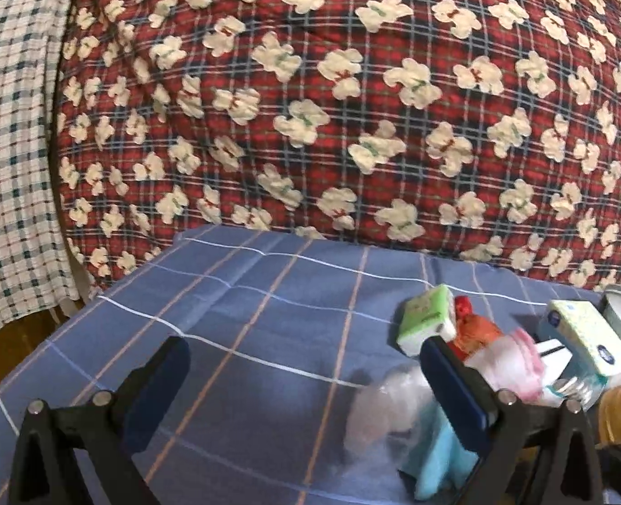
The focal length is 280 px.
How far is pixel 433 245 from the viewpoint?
0.411 meters

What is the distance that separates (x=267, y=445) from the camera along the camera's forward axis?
0.478ft

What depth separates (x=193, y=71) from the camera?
0.344 m

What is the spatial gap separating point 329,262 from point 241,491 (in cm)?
30.3

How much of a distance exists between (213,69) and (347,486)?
507mm

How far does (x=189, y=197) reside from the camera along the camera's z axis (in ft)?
1.620

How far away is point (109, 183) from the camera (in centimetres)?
49.4

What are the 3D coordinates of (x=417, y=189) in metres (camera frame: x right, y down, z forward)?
(0.152, -0.090, 0.369)

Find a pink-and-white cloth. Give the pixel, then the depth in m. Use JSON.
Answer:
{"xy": [512, 364], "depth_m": 0.130}

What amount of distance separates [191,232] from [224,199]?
0.280ft

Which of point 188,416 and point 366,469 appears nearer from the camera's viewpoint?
point 366,469

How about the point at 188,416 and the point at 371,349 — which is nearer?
the point at 188,416

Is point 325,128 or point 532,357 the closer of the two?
point 532,357

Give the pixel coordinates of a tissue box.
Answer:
(593, 335)

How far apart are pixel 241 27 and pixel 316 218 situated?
337 mm

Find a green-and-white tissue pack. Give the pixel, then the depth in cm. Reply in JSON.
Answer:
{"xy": [428, 319], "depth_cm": 21.7}

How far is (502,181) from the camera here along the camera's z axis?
0.331 metres

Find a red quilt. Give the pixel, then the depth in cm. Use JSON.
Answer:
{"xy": [312, 86], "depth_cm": 33.0}

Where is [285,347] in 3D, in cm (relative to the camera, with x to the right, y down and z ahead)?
(-2.1, 8.3, 23.2)

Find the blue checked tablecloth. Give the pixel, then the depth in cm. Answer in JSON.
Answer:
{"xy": [245, 312], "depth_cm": 26.9}

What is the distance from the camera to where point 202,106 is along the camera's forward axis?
37.1cm

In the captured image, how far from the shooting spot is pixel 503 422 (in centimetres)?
5.3

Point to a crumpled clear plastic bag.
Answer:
(380, 407)
